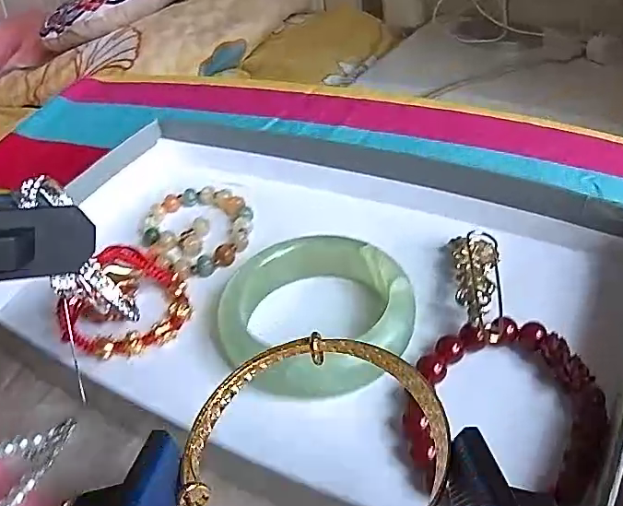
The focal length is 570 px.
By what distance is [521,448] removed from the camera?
17.6cm

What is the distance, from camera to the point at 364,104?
390 millimetres

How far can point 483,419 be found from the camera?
18.7 cm

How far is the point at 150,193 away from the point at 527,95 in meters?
0.56

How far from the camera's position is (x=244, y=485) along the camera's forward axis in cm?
17.5

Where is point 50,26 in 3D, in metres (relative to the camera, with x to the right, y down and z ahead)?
(-0.509, -0.455, 0.971)

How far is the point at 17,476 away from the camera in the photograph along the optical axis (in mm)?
193

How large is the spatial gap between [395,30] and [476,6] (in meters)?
0.16

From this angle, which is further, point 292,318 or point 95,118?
point 95,118

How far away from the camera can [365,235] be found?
27.3 cm

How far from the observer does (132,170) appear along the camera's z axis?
1.100 feet

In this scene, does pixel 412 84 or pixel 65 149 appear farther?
pixel 412 84

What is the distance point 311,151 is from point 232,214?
0.175ft

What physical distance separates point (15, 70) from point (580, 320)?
3.769 ft

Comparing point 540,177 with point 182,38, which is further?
point 182,38

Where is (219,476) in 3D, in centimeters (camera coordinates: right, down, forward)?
(-3.2, 7.7, 18.5)

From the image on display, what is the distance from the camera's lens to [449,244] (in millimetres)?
254

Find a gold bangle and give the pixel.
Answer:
[320,459]
